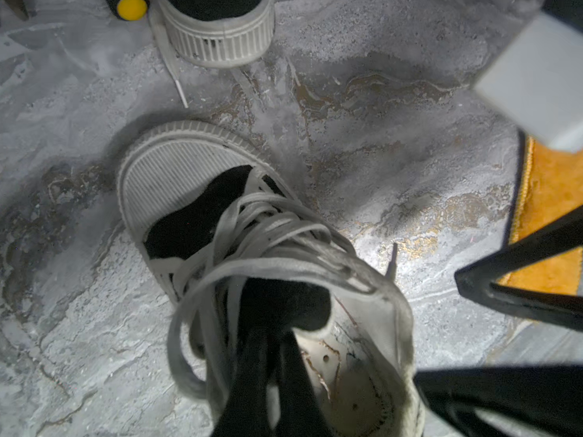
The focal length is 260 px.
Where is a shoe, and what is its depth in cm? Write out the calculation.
Pixel: (216, 4)
Edge pixels: (163, 18), (274, 18)
Apparent size = 274 - 163 = 111 px
Physical size ≈ 6.6 cm
Depth = focal length * physical size / apparent size = 260 * 6.6 / 111 = 15.5 cm
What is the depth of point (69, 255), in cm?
18.1
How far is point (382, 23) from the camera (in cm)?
20.4
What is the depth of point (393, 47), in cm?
20.5
